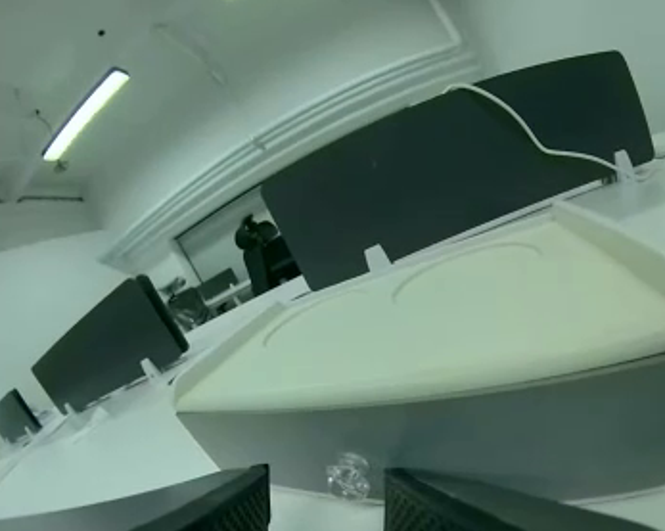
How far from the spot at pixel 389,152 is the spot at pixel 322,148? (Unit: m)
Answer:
0.11
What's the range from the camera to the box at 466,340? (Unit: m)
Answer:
0.09
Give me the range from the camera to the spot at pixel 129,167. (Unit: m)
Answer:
3.40
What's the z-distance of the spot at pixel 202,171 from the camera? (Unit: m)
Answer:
3.11
